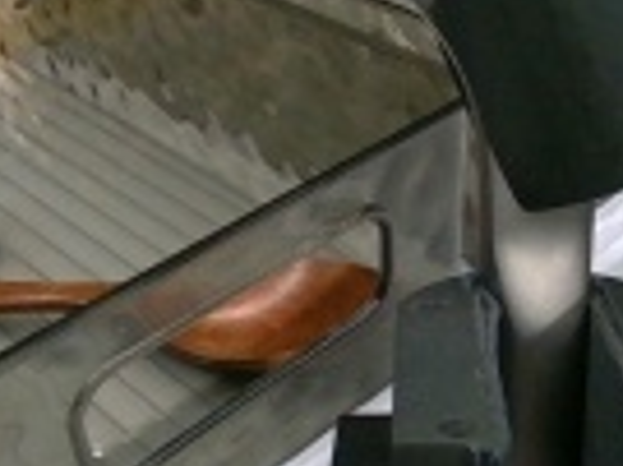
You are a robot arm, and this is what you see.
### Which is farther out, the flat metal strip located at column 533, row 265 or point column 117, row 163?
point column 117, row 163

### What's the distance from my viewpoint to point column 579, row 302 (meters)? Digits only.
0.094

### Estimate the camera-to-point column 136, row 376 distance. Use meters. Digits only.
0.272

